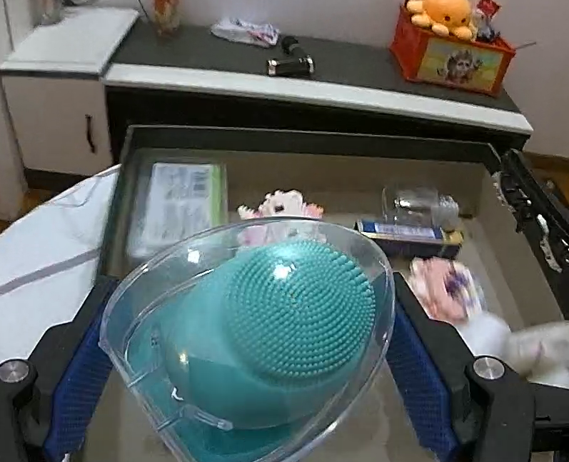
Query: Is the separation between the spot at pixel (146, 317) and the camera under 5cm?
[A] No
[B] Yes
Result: [A] No
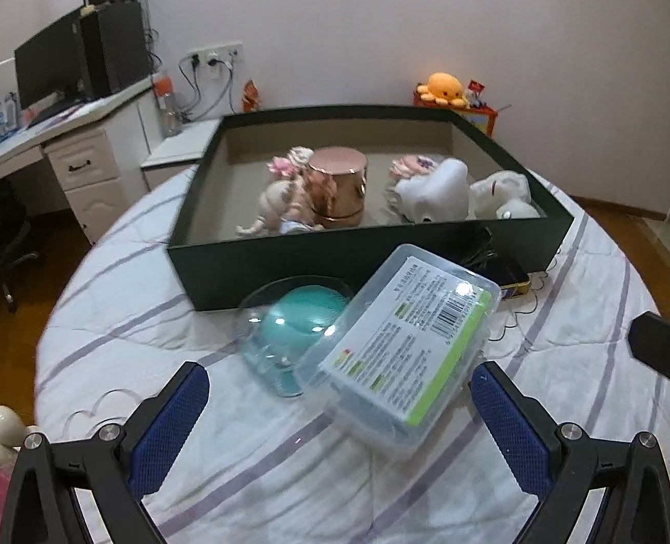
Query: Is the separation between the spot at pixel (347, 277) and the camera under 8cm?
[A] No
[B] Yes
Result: [A] No
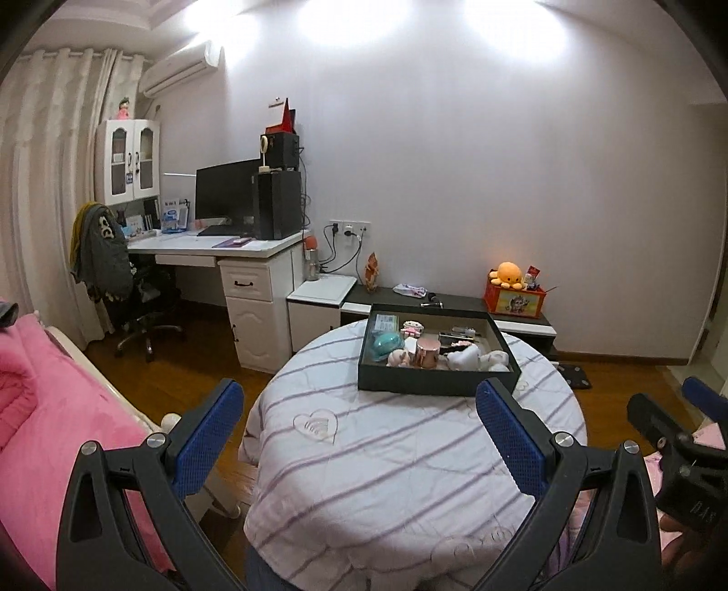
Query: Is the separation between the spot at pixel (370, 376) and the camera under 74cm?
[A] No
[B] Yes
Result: [B] Yes
